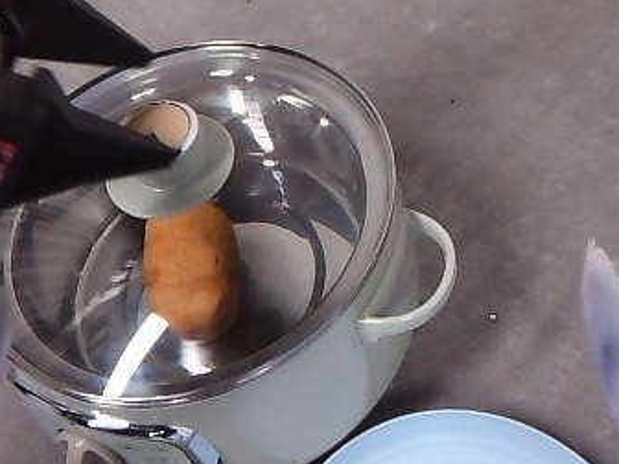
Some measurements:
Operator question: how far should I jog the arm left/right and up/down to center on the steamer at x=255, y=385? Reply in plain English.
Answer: To center the steamer at x=255, y=385 on the tool axis, the gripper moves 0.023 m to the left and 0.189 m down.
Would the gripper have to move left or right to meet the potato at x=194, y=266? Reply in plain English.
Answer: To bring the tool in line with the potato at x=194, y=266, nudge it left.
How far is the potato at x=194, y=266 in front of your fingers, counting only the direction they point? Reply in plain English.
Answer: The approach-axis offset between the TCP and the potato at x=194, y=266 is 0.291 m.
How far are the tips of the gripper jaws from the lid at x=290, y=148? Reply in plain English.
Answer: Straight-line range from the fingertips to the lid at x=290, y=148: 0.403 m.
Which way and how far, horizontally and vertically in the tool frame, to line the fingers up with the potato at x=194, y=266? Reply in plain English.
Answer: The sideways and vertical offset from the gripper's axis to the potato at x=194, y=266 is 0.061 m to the left and 0.171 m down.
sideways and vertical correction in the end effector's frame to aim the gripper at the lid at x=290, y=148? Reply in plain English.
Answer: The alignment correction needed for the lid at x=290, y=148 in gripper coordinates is 0.008 m to the left and 0.136 m down.
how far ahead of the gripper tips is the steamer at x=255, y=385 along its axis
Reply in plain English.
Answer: For the fingertips to be even with the steamer at x=255, y=385, the arm must advance 0.211 m.
